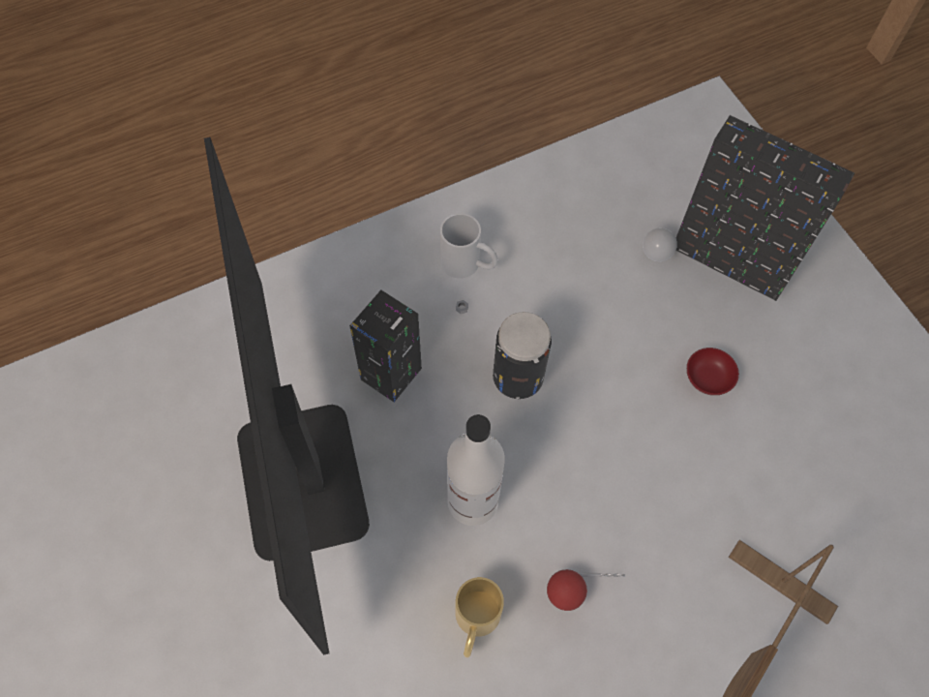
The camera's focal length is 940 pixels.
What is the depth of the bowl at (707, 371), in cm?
145.6
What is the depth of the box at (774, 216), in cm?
138.8
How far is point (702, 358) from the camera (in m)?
1.50
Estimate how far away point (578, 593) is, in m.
1.30
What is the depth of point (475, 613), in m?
1.33
